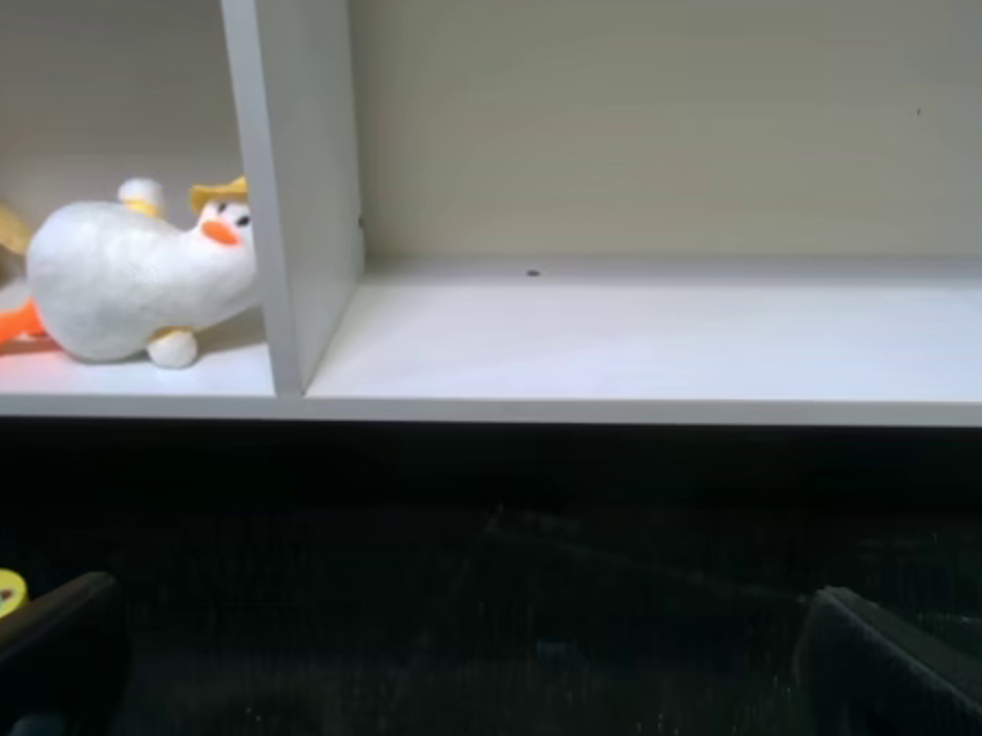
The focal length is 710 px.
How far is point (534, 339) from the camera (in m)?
0.366
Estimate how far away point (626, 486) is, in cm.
38.7
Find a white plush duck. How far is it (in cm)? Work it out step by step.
Location: (134, 281)
Endpoints: (90, 204), (94, 360)
Apparent size = √((94 - 90)² + (360 - 204)²) = 156 px
True size ≈ 7.5 cm
Distance = focal length × true size / apparent size = 710 × 7.5 / 156 = 34.1 cm
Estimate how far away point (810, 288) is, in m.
0.423
